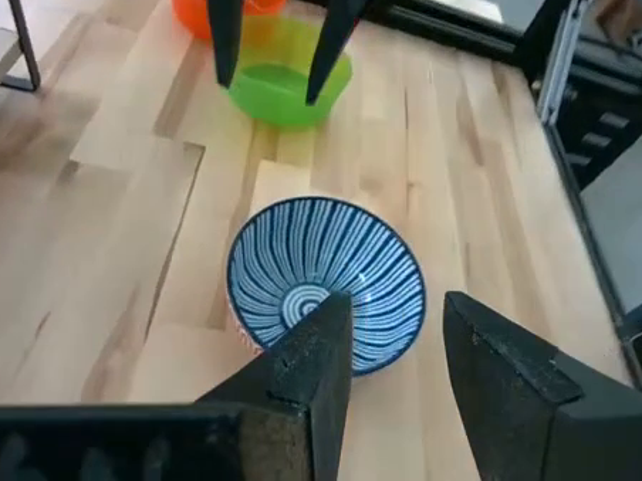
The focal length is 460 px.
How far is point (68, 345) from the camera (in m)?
0.263
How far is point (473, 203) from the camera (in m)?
0.441
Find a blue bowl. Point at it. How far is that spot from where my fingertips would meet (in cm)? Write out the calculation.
Where the fingertips would meet: pixel (400, 311), depth ≈ 11.0 cm
Blue bowl: pixel (314, 247), depth ≈ 31.3 cm
Forward = object depth - fingertip depth = 31.3 - 11.0 = 20.3 cm
Right of the fingertips ≈ -3.9 cm
Down from the fingertips ≈ -0.8 cm
Distance = sqrt(forward^2 + right^2 + down^2) = sqrt(20.3^2 + (-3.9)^2 + (-0.8)^2) = 20.7 cm
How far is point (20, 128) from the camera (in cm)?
33.2
